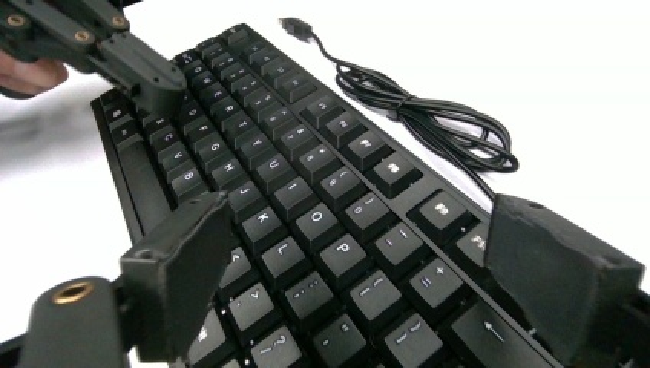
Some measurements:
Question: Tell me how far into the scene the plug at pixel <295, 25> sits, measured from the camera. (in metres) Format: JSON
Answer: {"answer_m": 0.264}

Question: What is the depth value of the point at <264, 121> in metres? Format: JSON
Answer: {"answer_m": 0.182}

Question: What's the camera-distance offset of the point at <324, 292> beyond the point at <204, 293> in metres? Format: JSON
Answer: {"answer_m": 0.050}

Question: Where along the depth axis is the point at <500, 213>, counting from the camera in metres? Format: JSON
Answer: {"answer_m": 0.084}

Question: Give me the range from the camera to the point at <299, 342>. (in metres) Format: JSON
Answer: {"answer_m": 0.114}

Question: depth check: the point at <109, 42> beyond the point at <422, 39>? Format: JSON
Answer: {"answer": false}

